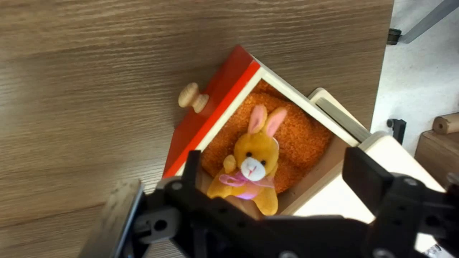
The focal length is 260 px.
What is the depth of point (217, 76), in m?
0.258
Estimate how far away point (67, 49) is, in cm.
25.0
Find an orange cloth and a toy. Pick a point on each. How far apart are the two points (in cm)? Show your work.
Orange cloth: pixel (303, 136), depth ≈ 23.1 cm
Toy: pixel (242, 180), depth ≈ 22.8 cm
Difference across the image ≈ 6.5 cm
Depth difference = 23.1 - 22.8 = 0.3 cm
Total distance = sqrt(difference across the image^2 + depth difference^2) = sqrt(6.5^2 + 0.3^2) = 6.5 cm
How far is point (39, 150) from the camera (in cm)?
29.7
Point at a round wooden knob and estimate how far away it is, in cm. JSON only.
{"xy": [195, 99], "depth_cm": 24.1}
